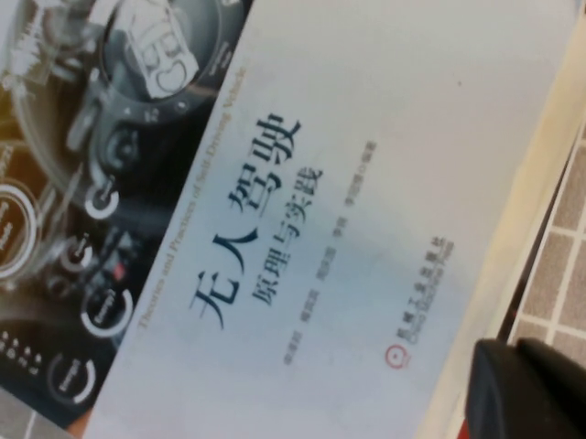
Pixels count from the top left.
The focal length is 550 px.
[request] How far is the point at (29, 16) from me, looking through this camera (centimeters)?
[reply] Its depth is about 24.4 centimeters.
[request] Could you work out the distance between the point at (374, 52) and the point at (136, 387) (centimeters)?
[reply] Just about 14.0 centimeters.
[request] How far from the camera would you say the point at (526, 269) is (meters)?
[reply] It's about 0.207 meters away.
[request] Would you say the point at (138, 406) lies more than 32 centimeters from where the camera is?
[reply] Nope.
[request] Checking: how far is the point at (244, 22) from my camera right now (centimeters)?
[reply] Approximately 20.5 centimeters.
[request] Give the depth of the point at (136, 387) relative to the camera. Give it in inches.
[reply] Maybe 7.7 inches.
